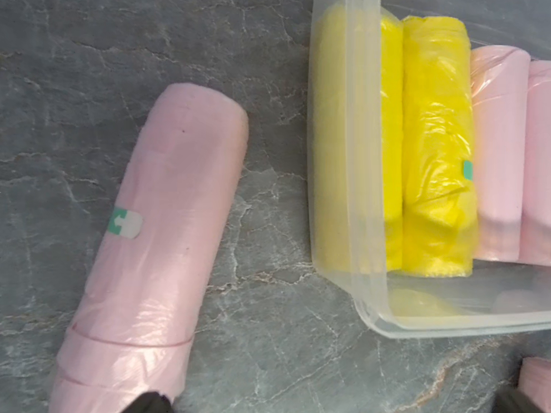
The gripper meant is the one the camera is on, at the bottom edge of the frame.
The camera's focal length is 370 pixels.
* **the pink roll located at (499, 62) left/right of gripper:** right
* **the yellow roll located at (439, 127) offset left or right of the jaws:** 65 mm right
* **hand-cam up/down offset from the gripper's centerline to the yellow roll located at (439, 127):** 28 mm up
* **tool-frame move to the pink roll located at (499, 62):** 110 mm right, 54 mm up and 182 mm forward
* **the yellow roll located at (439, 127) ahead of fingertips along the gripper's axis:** 141 mm
